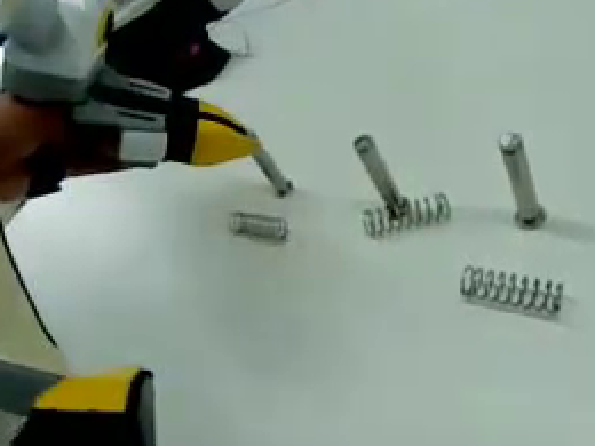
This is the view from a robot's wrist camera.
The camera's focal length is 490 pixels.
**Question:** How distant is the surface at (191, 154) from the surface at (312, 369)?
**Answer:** 15.8 centimetres.

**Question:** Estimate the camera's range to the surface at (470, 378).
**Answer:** 20.3 centimetres.

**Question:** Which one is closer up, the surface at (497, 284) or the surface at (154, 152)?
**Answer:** The surface at (497, 284).

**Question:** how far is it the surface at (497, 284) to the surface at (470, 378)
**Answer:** 4.9 centimetres.

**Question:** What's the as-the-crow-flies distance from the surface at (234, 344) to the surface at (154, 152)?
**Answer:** 12.9 centimetres.

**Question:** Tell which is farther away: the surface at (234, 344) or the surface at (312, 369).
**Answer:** The surface at (234, 344).

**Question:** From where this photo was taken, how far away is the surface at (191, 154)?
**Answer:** 31.5 centimetres.

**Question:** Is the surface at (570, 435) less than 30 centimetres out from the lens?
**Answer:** Yep.

